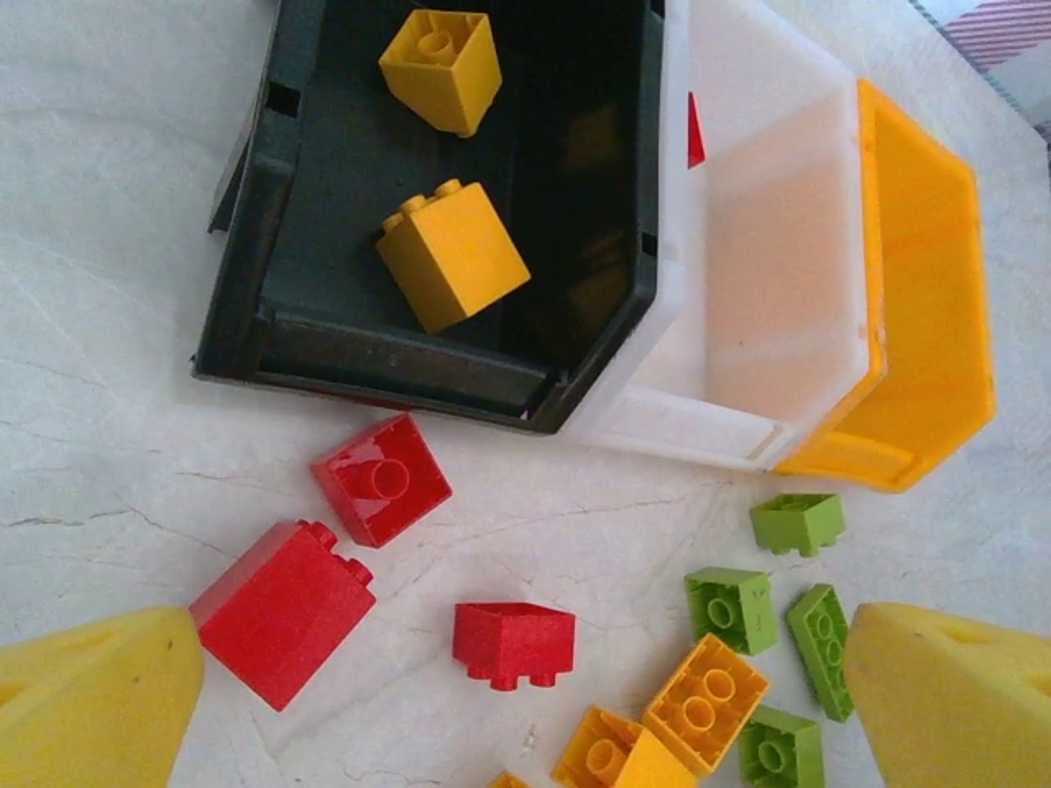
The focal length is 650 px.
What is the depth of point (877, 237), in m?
0.28
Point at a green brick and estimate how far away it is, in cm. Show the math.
Pixel: (731, 606)
Endpoints: (724, 568), (740, 652)
Span in the image = sqrt((740 - 724)**2 + (652 - 568)**2) = 86 px
Physical span ~ 3.6 cm
Depth = focal length * physical span / span in the image = 650 * 3.6 / 86 = 27.2 cm
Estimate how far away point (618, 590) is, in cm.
27.7
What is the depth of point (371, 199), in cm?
23.4
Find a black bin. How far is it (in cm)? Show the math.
Pixel: (307, 312)
Endpoints: (227, 171), (656, 223)
Span in the image = sqrt((656 - 227)**2 + (223 - 171)**2) = 432 px
Physical span ~ 12.4 cm
Depth = focal length * physical span / span in the image = 650 * 12.4 / 432 = 18.7 cm
